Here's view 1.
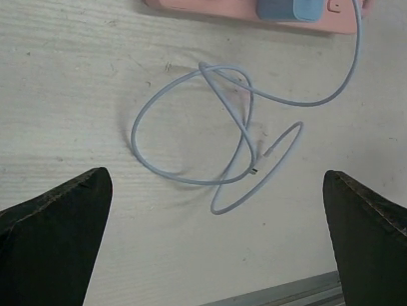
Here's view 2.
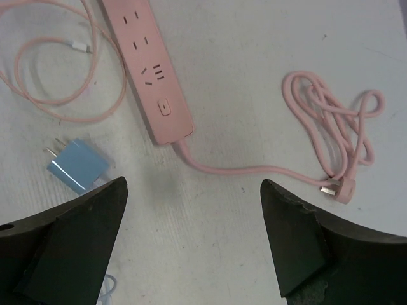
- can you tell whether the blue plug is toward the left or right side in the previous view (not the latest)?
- Right.
